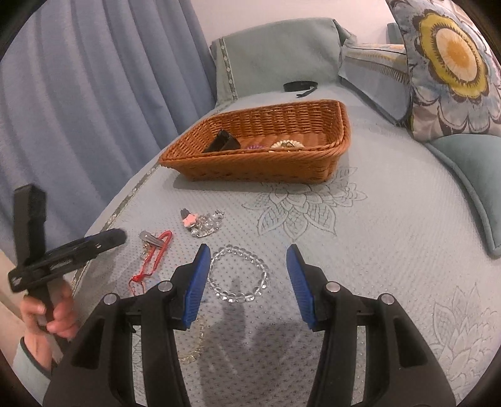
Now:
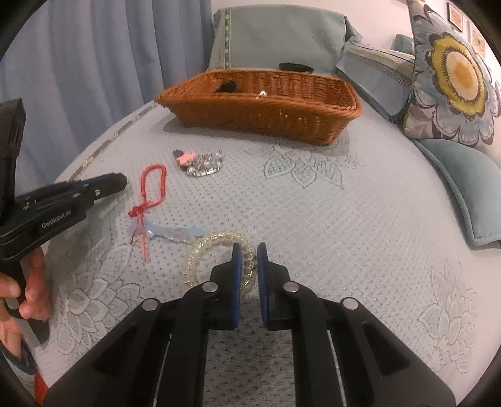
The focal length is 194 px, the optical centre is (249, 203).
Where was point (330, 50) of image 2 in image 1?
[329, 60]
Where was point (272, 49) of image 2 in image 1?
[273, 72]
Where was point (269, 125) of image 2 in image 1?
[262, 174]
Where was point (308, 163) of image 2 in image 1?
[301, 210]
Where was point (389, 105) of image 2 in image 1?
[394, 109]
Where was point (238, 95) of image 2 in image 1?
[226, 153]
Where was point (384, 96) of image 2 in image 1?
[387, 100]
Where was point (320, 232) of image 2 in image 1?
hidden
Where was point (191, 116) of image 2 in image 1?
[193, 173]
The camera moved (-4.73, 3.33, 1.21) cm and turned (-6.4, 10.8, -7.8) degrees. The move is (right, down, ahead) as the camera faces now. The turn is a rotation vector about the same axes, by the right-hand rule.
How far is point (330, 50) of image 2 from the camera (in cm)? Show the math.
In image 1: (329, 60)
Lens distortion: too large to triangulate
Estimated depth ≈ 75.0 cm
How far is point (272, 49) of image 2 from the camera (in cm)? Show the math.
In image 1: (273, 72)
Lens distortion: too large to triangulate
Estimated depth ≈ 82.4 cm
